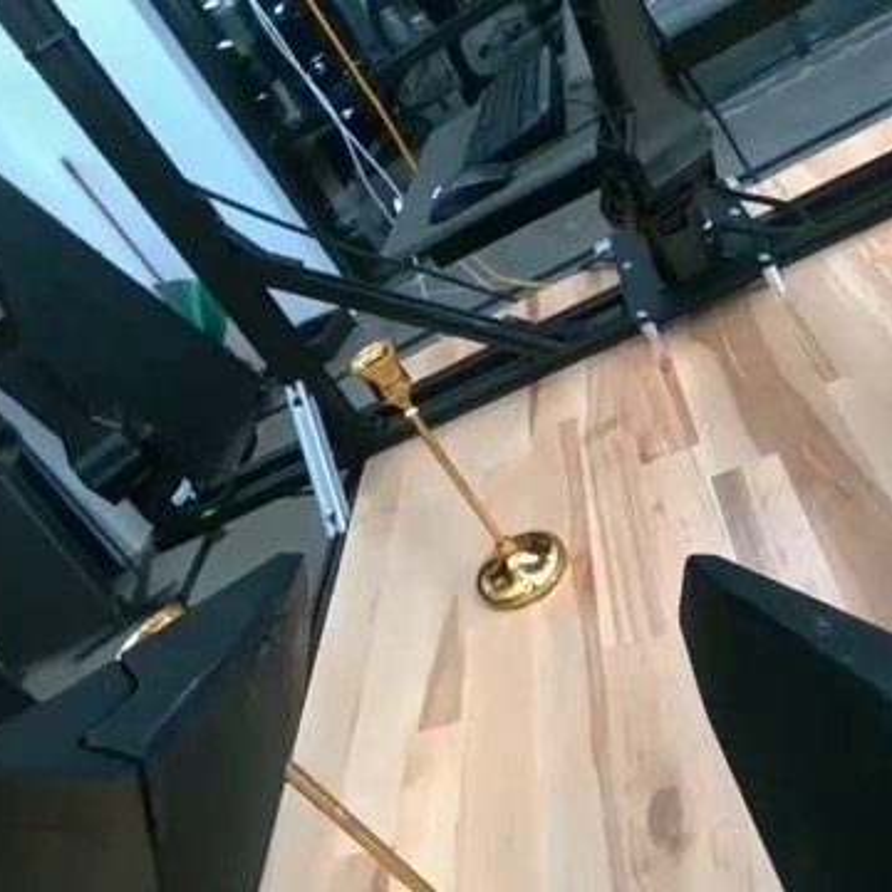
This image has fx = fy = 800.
Euclidean distance to the gold stem @ (x=410, y=412) from fingertips (cm): 38
